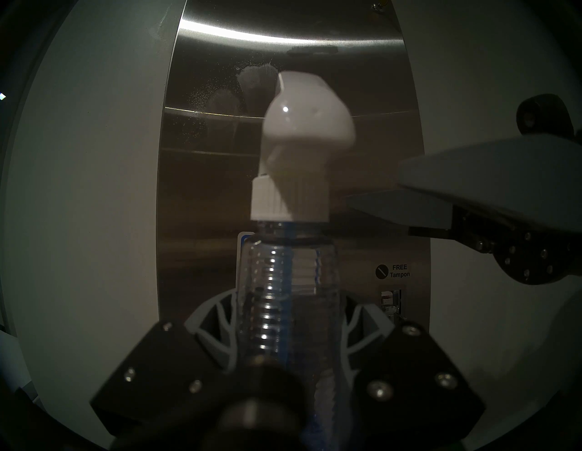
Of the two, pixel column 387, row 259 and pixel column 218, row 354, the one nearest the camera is pixel column 218, row 354.
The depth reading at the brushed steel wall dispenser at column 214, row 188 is 21.4 centimetres.
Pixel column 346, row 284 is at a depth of 23.3 centimetres.
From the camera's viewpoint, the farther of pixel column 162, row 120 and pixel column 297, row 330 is pixel column 162, row 120.
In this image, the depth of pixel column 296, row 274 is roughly 8.9 centimetres.
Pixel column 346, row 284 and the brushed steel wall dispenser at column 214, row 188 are 16.8 centimetres apart.
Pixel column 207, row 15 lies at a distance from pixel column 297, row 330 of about 34.2 centimetres.
